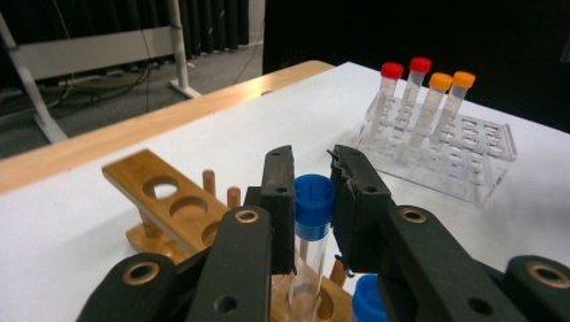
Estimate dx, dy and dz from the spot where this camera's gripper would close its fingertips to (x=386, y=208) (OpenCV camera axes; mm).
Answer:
(14, 5, -42)

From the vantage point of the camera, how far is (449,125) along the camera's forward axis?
0.333 metres

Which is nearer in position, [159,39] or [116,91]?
[159,39]

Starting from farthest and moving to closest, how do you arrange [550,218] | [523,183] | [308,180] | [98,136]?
[98,136] > [523,183] > [550,218] > [308,180]

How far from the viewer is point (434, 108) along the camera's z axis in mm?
331

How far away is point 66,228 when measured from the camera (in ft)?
0.848

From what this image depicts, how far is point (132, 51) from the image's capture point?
155.6 centimetres

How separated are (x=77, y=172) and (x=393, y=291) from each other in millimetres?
358

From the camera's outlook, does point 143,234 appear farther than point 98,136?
No

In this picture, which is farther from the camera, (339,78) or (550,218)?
(339,78)

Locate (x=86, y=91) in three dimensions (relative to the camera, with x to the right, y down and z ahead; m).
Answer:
(-1.211, -0.425, 1.776)

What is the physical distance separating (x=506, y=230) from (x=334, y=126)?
9.71 inches

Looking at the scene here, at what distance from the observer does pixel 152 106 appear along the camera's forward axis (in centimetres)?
171.3

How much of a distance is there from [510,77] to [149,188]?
117.2cm

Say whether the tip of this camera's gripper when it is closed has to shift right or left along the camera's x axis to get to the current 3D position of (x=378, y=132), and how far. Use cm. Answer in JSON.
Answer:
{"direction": "right", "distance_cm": 10.0}

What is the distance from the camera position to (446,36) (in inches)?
40.74

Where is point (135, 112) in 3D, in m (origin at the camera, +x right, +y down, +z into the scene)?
(-0.841, -0.277, 1.641)

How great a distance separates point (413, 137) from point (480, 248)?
0.422ft

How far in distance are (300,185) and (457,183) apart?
0.304m

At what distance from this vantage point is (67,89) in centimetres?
175.7

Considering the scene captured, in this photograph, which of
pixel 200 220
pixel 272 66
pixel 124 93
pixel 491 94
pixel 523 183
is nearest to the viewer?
pixel 200 220

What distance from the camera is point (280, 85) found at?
1.975 ft

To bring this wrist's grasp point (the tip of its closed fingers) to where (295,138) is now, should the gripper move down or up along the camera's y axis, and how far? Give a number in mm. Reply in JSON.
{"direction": "up", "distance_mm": 38}

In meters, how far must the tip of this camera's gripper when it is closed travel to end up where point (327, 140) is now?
0.309

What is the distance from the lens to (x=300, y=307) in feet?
0.384

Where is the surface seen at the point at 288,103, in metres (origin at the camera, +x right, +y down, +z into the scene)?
(0.008, -0.097, 0.495)

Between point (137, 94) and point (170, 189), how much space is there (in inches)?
68.90
